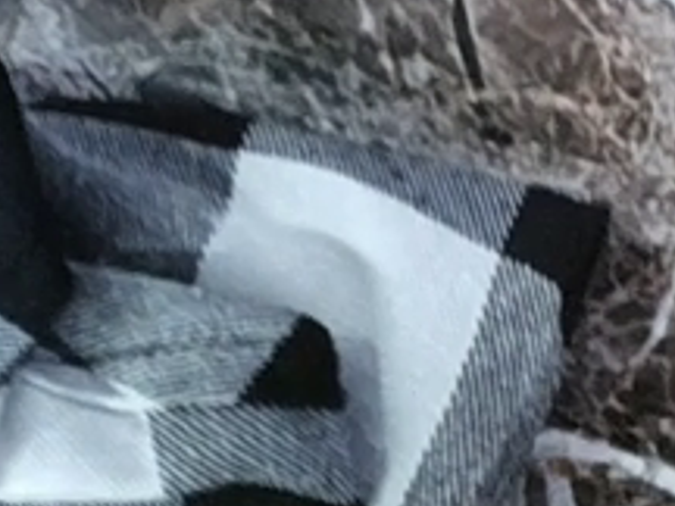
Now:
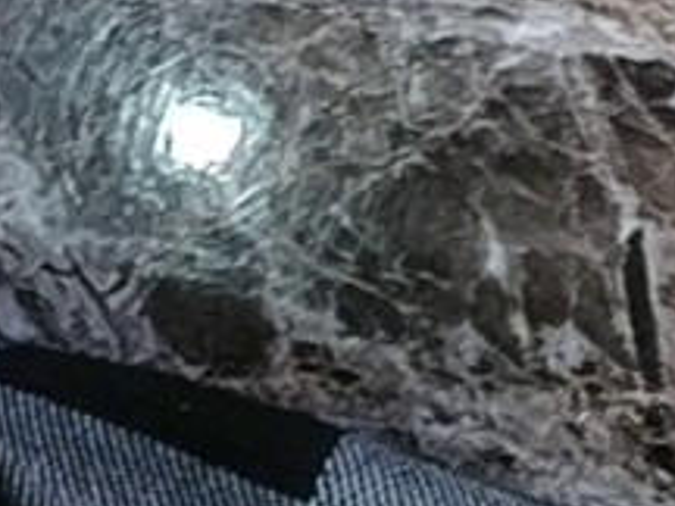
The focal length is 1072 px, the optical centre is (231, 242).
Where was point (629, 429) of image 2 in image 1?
[465, 118]
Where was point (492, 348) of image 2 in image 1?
[369, 78]
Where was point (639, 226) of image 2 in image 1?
out of view
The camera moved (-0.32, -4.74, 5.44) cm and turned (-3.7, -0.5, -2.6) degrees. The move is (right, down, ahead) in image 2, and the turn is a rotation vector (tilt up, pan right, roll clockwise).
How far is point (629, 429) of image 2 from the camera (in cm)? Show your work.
In image 1: (465, 118)
Lens distortion: too large to triangulate
Depth ~ 10.6 cm
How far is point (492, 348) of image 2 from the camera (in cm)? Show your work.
In image 1: (369, 78)
Lens distortion: small
Corrected for the turn = (369, 78) rotated by (3.7, 0.5, 2.6) degrees = (389, 13)
Parallax in y = 13 - 348 = -335 px
Pixels from centre = 13 - 242 = -229 px
Depth = (focal length * move down - pixels from centre * move ahead) / parallax = (1072 * (-4.74) - (-229) * 5.44) / (-335) = (-5081.28 - (-1245.76)) / (-335) = -3835.52 / (-335) = 11.4 cm
